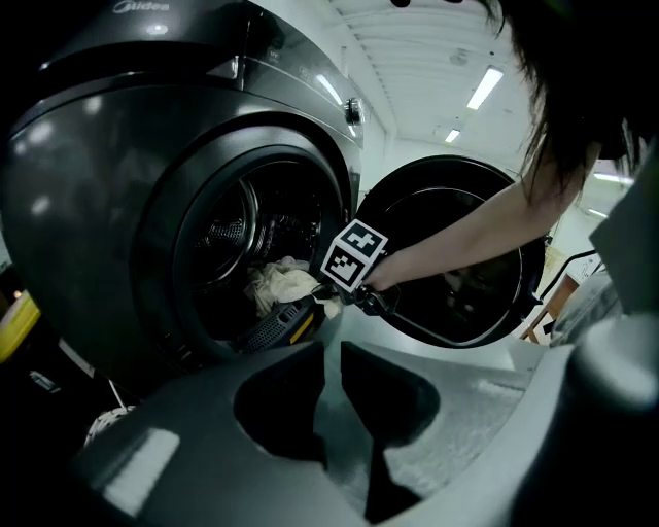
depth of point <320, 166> Approx. 24.7 centimetres.
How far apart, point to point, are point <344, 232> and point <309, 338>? Approx. 33.1 centimetres.
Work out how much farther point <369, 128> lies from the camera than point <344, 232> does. Approx. 249.0 centimetres.
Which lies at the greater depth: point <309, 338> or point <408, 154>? Point <408, 154>.
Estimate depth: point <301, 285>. Approx. 40.5 centimetres.
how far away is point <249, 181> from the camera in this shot Approx. 54.3 centimetres.
